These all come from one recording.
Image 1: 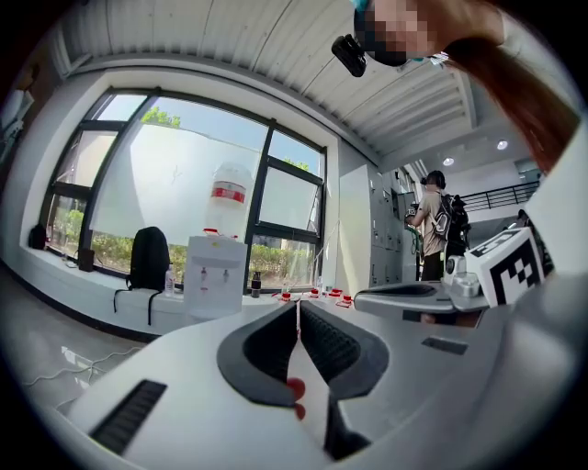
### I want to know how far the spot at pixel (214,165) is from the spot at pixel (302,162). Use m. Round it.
I get 1.2 metres.

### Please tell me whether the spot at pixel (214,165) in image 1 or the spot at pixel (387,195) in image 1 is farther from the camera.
The spot at pixel (387,195) in image 1, I'd say.

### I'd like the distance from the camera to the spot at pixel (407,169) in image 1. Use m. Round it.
Its depth is about 4.7 metres.

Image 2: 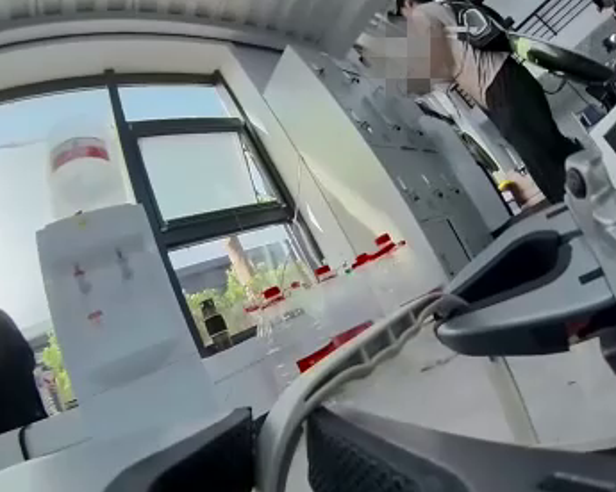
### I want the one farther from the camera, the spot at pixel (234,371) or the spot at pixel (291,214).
The spot at pixel (291,214), it's more distant.

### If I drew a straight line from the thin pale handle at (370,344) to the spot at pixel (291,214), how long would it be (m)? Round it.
roughly 1.7 metres

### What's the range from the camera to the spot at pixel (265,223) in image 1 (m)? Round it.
It's about 1.4 metres away.

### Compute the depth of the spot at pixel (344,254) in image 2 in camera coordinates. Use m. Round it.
Approximately 1.6 metres.

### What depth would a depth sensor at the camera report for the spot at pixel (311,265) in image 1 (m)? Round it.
It's 1.8 metres away.

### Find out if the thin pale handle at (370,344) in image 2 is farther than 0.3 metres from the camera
no

